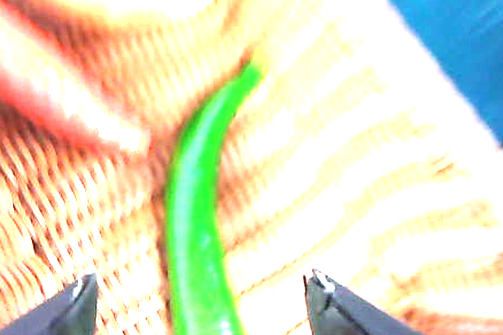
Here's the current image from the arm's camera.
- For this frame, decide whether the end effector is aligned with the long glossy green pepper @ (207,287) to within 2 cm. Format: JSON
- {"answer": false}
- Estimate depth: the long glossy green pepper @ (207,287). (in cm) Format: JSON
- {"answer_cm": 20.1}
